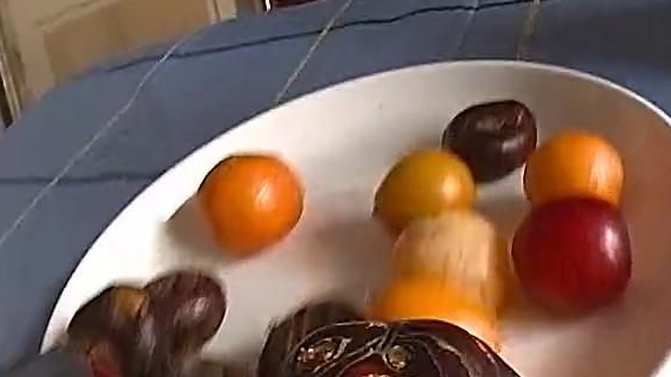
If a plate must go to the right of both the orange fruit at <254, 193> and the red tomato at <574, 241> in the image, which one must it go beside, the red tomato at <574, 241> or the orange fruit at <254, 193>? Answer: The red tomato.
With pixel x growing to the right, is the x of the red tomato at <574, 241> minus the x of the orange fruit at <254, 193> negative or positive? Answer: Positive.
